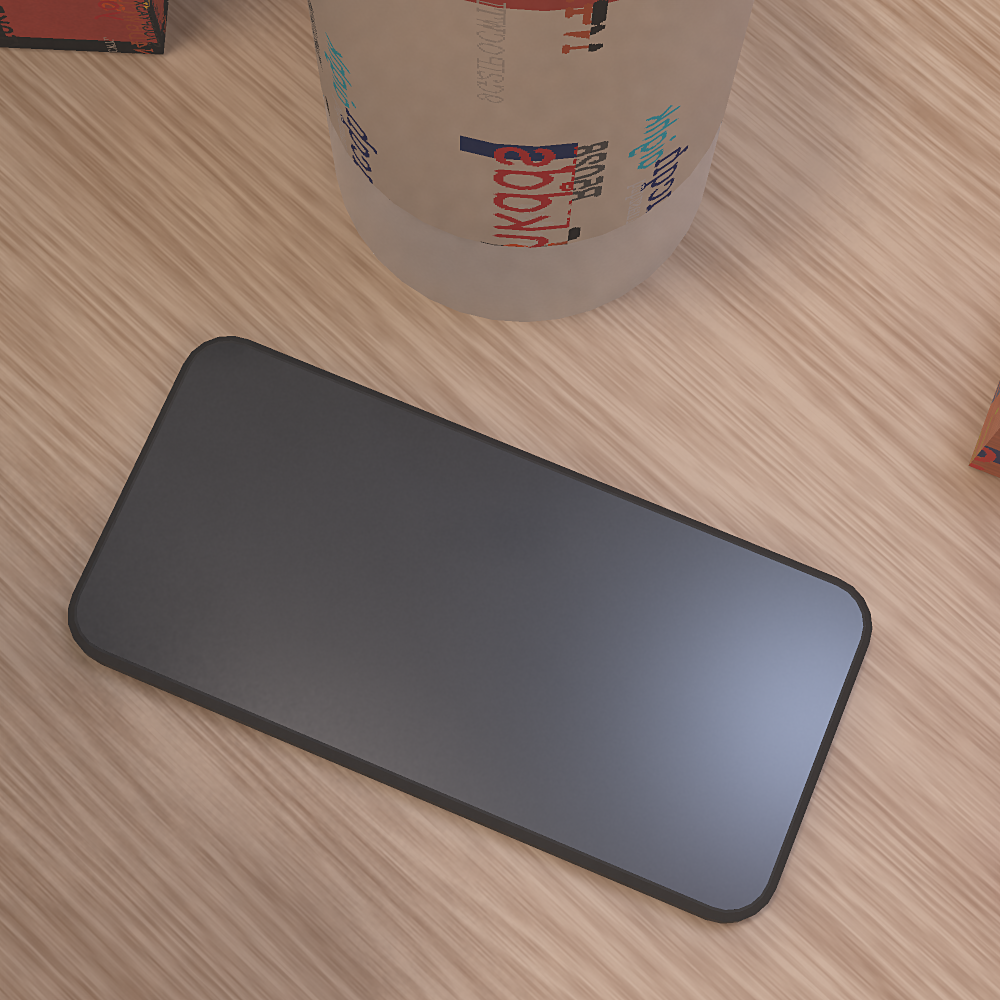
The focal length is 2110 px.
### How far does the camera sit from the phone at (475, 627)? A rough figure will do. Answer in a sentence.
The distance from the camera to the phone at (475, 627) is 15 in.

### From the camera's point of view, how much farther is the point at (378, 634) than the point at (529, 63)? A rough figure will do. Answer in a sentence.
The depth offset of the point at (378, 634) relative to the point at (529, 63) is 3 in.

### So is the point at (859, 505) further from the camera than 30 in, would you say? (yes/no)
no

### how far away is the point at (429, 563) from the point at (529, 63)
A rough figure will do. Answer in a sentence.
The point at (529, 63) and the point at (429, 563) sit about 5 in from each other.

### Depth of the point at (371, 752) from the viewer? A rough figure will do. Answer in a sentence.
The distance between the lens and the point at (371, 752) is 15 in.

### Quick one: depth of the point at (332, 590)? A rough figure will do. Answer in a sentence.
Measured from the camera, the point at (332, 590) is 16 in away.

